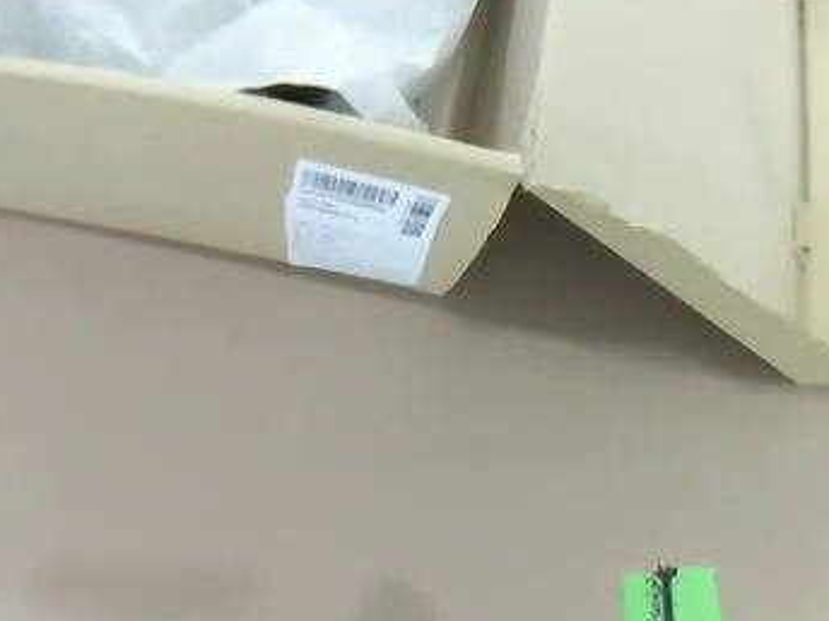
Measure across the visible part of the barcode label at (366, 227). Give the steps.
Actual span ≈ 5.1 cm
Edges: (283, 208), (431, 242)
Apparent span = √((431 − 283)² + (242 − 208)²) = 152 px
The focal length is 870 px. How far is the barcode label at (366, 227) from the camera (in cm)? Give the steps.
Distance = focal length × actual span / apparent span = 870 × 5.1 / 152 = 29.2 cm
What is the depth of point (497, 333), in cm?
36.6
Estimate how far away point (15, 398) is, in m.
0.298
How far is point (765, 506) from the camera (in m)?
0.391
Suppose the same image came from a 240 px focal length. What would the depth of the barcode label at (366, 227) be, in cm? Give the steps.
Distance = focal length × actual span / apparent span = 240 × 5.1 / 152 = 8.1 cm
